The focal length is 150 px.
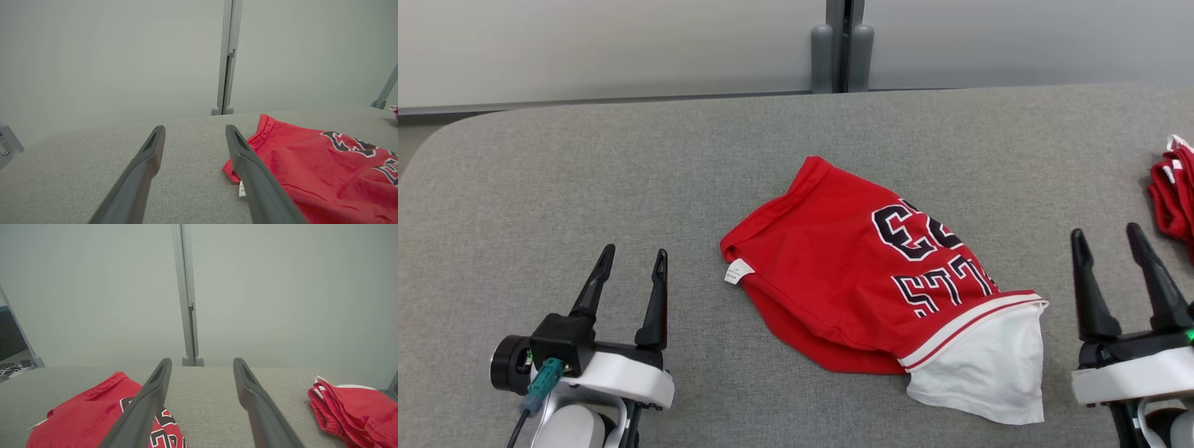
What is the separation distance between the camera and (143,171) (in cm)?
7.1

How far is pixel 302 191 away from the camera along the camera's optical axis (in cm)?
15.9

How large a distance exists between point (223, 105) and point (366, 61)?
31.51 inches

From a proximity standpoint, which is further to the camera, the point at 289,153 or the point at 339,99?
the point at 339,99

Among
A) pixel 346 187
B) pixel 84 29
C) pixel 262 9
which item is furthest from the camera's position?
pixel 262 9

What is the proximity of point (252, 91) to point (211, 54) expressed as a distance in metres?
0.273

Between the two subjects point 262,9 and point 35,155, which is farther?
point 262,9

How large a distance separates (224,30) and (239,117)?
389 millimetres

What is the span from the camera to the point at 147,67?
2.010ft

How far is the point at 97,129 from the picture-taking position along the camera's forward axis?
378 millimetres

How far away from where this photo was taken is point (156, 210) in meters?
0.187

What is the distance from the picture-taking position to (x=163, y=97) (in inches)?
27.09

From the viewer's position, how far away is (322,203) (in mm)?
151

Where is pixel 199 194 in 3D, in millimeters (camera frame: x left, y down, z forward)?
(1, 101, 204)

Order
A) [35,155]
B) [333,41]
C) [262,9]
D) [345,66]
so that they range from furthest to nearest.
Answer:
[345,66] > [333,41] > [262,9] > [35,155]

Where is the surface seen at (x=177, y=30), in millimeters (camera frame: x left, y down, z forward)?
(85, -337, 565)

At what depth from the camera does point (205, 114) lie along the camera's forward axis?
769 millimetres

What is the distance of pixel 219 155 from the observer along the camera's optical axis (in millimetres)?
270

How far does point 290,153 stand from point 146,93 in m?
0.599

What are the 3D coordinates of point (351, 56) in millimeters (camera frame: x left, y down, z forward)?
(-767, -320, 733)

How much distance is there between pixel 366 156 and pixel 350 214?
0.344 feet

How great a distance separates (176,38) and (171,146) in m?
0.462

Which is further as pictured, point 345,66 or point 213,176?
point 345,66
